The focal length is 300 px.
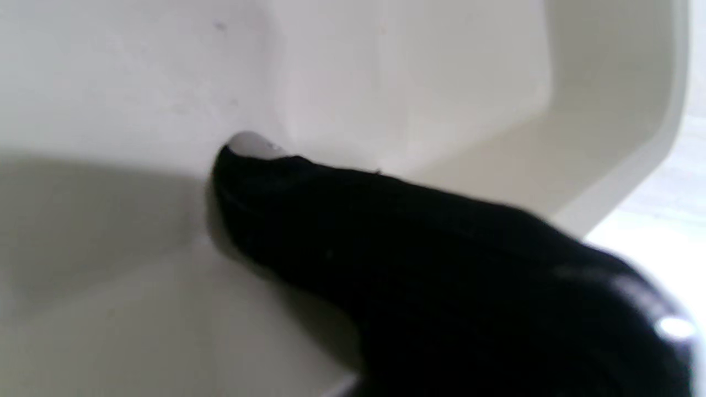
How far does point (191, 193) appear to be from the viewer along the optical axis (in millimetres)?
117

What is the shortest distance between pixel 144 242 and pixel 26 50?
6.9 centimetres

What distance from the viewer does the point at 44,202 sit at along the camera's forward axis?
0.095m

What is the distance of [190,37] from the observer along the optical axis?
106 mm

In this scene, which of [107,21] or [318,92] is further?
[318,92]

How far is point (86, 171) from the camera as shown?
99mm

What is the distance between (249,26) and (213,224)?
0.260ft

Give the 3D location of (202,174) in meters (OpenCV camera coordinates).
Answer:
(-0.056, -0.010, 0.118)

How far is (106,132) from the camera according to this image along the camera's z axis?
100 millimetres

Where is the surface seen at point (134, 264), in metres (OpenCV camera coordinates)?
(-0.078, 0.024, 0.111)

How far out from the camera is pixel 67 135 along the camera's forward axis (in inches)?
3.74

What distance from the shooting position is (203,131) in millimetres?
114

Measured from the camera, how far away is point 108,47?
0.096 meters

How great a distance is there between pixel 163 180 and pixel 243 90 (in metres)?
0.046

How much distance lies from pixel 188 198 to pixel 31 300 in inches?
2.26

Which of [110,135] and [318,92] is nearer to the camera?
[110,135]

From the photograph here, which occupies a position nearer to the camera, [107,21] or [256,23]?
[107,21]

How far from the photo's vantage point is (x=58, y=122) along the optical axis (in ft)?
0.306

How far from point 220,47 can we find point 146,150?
47 mm

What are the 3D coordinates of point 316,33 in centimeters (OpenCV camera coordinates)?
(-1.2, -7.0, 12.7)

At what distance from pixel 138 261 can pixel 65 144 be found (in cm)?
4.6
